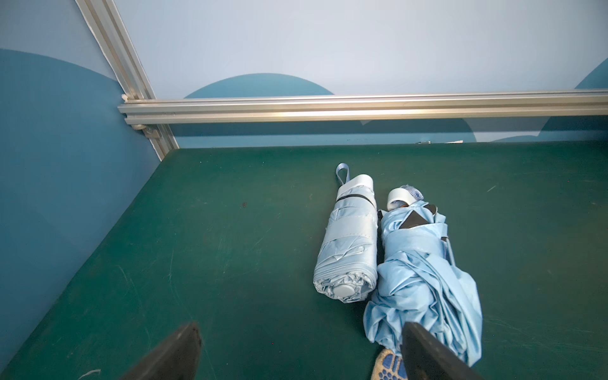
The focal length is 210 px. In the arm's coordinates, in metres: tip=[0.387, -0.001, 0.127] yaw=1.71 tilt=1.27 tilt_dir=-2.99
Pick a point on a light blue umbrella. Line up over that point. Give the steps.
Light blue umbrella: at (425, 292)
Going straight down, the gripper lands: below the image
Gap right in the image ≈ 0.095 m
Gap up in the image ≈ 0.041 m
Image right, in the arm's axes = (cos(yaw), sin(yaw)) = (cos(1.71), sin(1.71)) = (-0.139, 0.990)
Image up, in the arm's axes = (-sin(yaw), cos(yaw)) = (-0.990, -0.139)
Move = gap right × image right + gap up × image up = 0.095 × (-0.139, 0.990) + 0.041 × (-0.990, -0.139) = (-0.054, 0.088) m
New position = tip + move = (0.387, -0.001) + (-0.054, 0.088) = (0.333, 0.087) m
Distance to move = √((-0.054)² + 0.088²) = 0.103 m
Lined up before moving (within 0.02 m)? 0.103 ≥ 0.02, so no
